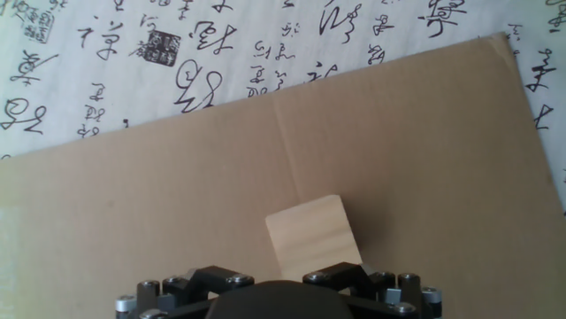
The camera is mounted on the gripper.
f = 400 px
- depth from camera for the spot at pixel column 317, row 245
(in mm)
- 315 mm
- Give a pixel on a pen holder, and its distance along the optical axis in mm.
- I can't tell, because I don't see any pen holder.
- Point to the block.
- column 314, row 235
